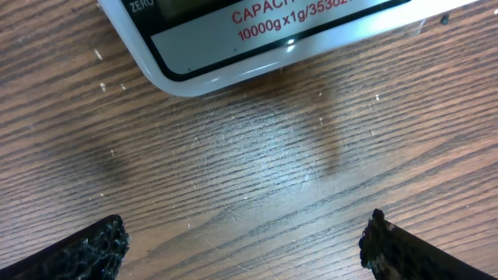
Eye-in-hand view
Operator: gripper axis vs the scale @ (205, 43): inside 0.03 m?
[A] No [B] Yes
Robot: [A]
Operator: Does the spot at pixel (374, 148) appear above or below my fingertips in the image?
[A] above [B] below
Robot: [A]
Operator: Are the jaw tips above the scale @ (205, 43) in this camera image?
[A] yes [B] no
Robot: [B]
